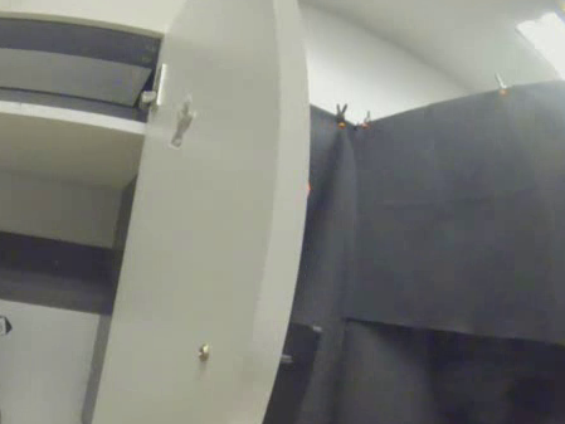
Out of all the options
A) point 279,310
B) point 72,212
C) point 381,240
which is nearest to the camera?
point 279,310

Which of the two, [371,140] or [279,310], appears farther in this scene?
[371,140]

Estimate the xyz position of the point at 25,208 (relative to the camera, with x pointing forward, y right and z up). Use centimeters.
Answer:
(56.3, -41.1, 2.3)

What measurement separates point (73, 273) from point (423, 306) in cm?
84.1

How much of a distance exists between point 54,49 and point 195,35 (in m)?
0.30

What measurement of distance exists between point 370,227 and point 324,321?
33.1 centimetres

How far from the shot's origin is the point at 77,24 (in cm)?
42.2

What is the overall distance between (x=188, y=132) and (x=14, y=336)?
0.51 m

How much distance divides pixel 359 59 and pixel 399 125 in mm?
500

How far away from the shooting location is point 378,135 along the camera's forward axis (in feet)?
4.12

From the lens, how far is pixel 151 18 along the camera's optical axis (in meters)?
0.45

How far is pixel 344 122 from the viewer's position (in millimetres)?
1307

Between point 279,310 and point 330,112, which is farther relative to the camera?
point 330,112

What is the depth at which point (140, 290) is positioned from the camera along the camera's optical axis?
271 mm

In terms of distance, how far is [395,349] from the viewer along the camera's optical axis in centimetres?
101.0

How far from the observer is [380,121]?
1.26 metres

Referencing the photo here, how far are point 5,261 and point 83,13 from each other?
456 mm

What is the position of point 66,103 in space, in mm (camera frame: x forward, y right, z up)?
(633, -356, 241)

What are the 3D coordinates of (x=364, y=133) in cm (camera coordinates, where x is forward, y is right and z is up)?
(129.3, 28.9, 29.3)

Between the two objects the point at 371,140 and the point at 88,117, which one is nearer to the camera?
the point at 88,117

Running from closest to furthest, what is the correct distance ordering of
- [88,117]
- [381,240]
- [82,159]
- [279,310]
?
[279,310]
[88,117]
[82,159]
[381,240]

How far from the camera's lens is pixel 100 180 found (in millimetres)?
598

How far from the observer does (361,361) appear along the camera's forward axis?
104.2 cm
